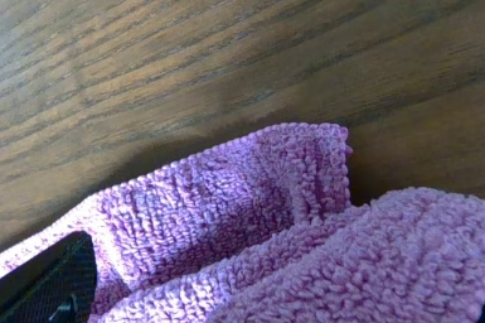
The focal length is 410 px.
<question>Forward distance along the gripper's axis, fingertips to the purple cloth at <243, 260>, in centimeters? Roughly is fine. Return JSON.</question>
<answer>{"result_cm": 1}</answer>
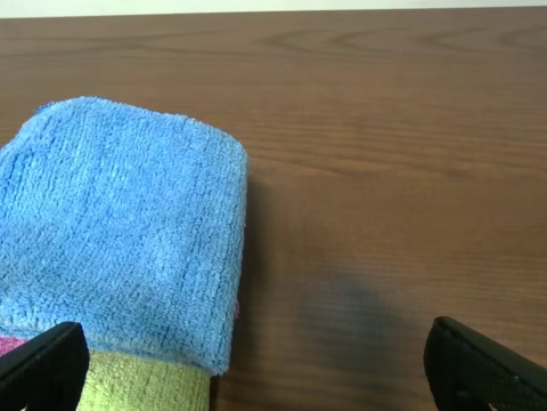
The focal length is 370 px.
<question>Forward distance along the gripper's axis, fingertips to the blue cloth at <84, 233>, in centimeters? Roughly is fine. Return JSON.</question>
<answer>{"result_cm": 7}</answer>
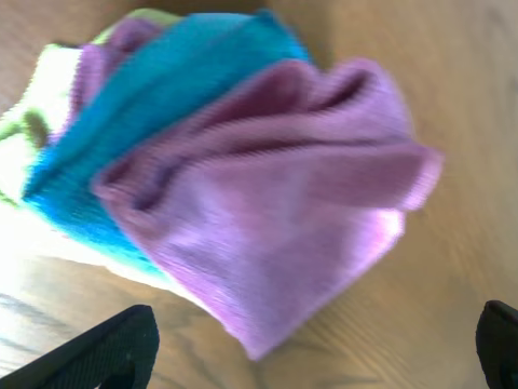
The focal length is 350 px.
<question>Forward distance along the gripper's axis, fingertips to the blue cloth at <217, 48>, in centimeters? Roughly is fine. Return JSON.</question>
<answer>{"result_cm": 10}</answer>
